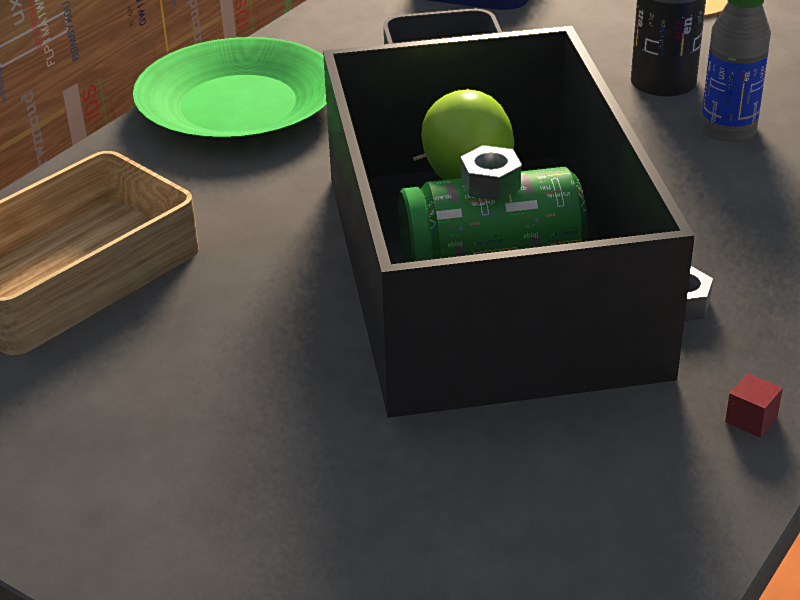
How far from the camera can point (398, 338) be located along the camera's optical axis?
91.2 cm

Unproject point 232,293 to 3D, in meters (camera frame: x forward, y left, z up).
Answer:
(1.066, 0.125, 0.005)

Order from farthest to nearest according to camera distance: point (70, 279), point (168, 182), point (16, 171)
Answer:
1. point (16, 171)
2. point (168, 182)
3. point (70, 279)

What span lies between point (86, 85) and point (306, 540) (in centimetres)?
70.4

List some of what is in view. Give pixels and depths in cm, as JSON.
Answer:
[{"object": "nut", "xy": [491, 173], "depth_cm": 101.2}, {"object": "plate", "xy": [233, 87], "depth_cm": 131.2}]

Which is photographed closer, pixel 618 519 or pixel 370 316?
pixel 618 519

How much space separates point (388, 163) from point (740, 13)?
311mm

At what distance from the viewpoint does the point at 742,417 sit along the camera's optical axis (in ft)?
3.043

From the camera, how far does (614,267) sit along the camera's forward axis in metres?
0.906

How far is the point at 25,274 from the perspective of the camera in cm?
108.7

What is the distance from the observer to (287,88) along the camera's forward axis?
1308 mm

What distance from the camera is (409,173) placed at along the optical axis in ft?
3.897

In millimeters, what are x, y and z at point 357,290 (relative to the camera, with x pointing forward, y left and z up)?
(1064, 32, 7)

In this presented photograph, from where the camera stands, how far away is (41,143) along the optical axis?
138.9 centimetres

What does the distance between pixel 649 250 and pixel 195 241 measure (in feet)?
1.224

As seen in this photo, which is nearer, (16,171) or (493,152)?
(493,152)

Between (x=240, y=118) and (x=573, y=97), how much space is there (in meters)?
0.309

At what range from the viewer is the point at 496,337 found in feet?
3.035
